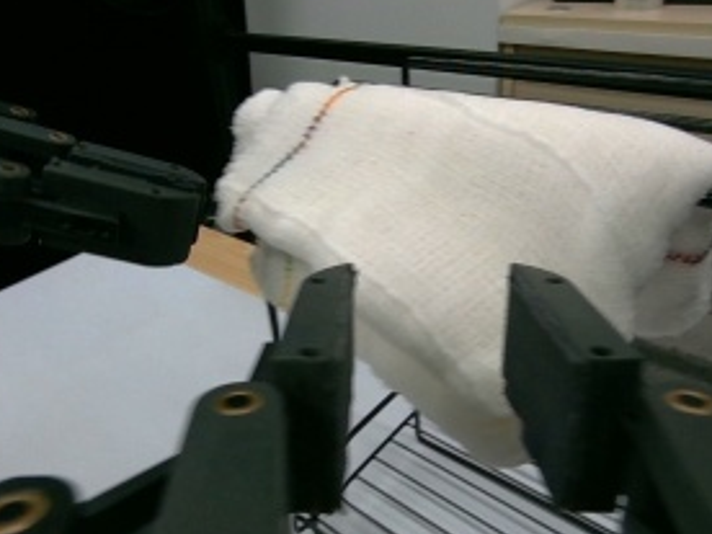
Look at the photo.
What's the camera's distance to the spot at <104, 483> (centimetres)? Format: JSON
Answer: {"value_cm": 39.4}
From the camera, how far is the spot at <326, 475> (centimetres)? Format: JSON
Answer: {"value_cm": 7.2}
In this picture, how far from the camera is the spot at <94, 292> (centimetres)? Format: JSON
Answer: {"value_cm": 61.2}
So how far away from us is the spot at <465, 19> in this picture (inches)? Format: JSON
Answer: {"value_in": 52.7}
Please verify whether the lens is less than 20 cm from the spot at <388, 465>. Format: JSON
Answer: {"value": false}
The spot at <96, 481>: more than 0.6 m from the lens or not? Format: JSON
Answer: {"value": false}
